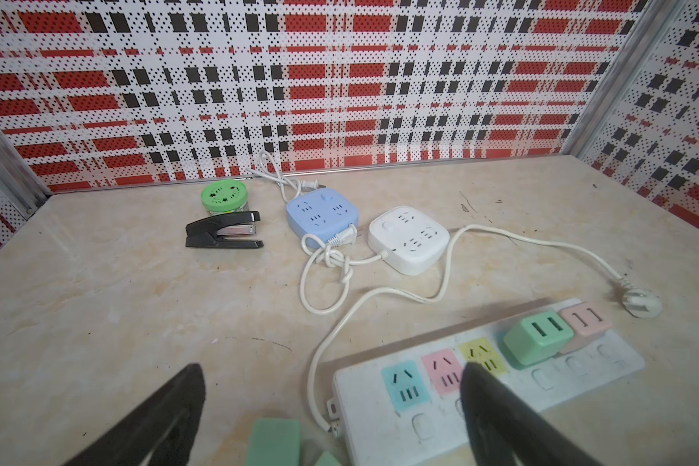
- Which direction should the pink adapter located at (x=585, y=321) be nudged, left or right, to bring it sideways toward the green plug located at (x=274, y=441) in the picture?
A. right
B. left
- B
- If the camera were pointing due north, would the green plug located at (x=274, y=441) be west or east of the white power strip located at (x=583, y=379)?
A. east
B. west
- B
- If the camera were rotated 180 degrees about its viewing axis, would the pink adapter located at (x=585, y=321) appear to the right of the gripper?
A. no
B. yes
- A
